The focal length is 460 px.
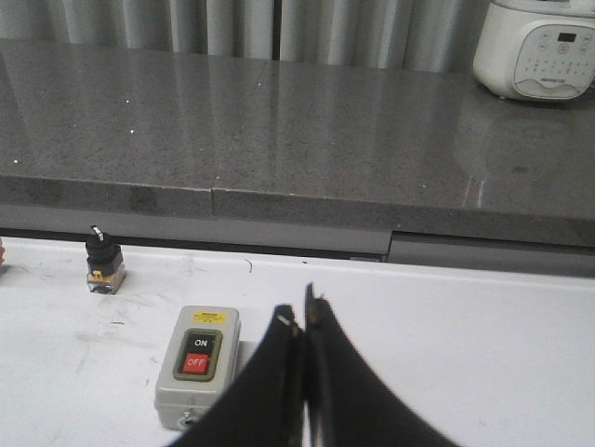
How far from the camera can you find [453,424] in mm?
403

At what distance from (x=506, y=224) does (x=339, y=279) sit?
20.5cm

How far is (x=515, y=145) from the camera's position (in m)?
0.706

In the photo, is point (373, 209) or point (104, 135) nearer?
point (373, 209)

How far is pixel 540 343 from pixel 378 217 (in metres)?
0.215

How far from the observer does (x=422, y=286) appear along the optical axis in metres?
0.555

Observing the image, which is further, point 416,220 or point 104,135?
point 104,135

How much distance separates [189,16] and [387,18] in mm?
444

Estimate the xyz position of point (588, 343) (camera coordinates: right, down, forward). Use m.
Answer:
(0.315, 0.139, 0.493)

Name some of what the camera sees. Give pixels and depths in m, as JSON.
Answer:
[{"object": "grey switch box", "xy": [197, 366], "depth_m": 0.373}, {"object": "black selector switch", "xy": [103, 260], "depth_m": 0.491}]

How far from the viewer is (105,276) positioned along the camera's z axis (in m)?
0.499

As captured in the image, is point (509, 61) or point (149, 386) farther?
point (509, 61)

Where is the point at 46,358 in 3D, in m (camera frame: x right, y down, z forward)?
(-0.233, 0.136, 0.435)

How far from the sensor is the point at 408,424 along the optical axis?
0.065m

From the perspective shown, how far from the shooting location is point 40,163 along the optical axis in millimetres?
562

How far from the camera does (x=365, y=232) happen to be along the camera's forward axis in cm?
57.4

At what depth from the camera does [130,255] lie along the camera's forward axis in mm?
571

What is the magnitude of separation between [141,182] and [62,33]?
30.15 inches
